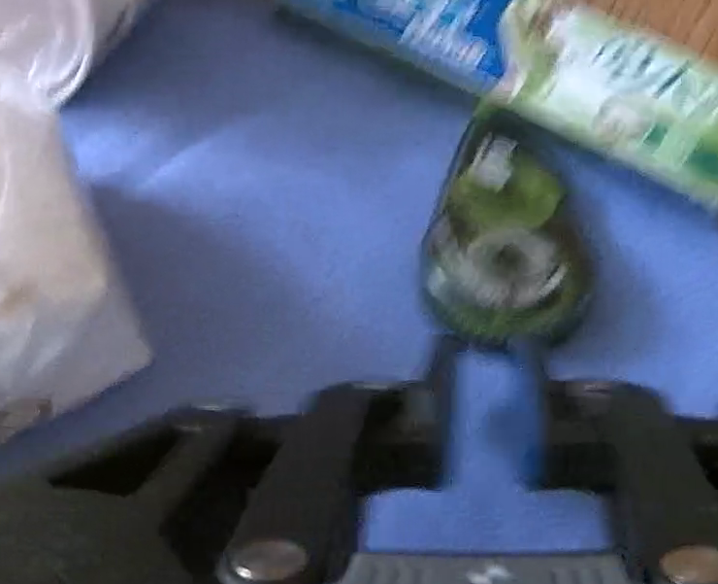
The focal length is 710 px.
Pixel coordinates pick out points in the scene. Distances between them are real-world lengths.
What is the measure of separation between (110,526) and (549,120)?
181 mm

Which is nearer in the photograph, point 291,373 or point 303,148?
point 291,373

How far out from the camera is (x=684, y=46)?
22.9cm

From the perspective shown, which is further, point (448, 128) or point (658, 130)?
point (448, 128)

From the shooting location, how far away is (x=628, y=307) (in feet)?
0.603

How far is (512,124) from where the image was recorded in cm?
21.8

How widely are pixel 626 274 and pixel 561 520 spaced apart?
2.99 inches

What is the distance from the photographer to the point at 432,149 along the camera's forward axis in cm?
22.4

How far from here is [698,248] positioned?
0.637ft

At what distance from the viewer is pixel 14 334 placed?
0.139 meters

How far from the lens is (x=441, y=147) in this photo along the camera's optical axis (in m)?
0.224

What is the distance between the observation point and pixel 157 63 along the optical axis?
26.0 centimetres

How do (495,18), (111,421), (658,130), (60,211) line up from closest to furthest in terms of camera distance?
(60,211) → (111,421) → (658,130) → (495,18)

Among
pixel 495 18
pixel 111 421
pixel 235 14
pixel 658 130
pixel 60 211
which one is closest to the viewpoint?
pixel 60 211

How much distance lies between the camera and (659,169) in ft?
0.635

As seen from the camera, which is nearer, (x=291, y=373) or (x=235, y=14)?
(x=291, y=373)

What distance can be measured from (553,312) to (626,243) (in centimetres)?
7.3

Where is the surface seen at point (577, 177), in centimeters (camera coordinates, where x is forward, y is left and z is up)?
(21.1, -6.7, 3.4)

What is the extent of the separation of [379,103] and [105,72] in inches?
4.29

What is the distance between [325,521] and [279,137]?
180mm

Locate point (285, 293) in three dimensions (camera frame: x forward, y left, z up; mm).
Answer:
(192, 20, -1)

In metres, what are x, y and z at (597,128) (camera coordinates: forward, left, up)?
(0.203, -0.071, 0.048)

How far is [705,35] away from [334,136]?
0.137 m
